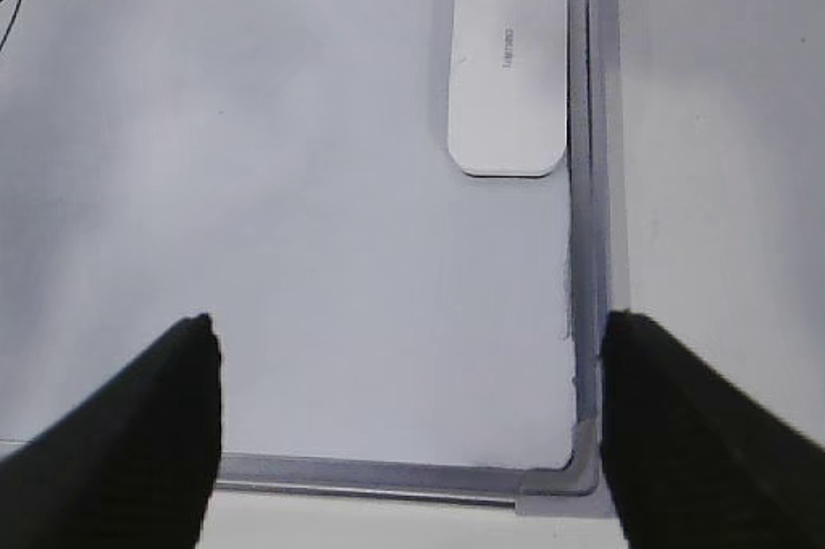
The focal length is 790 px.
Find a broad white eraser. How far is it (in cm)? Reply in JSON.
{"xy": [509, 58], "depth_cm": 42.5}
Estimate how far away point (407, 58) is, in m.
0.46
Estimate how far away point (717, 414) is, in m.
0.09
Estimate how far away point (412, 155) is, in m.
0.44
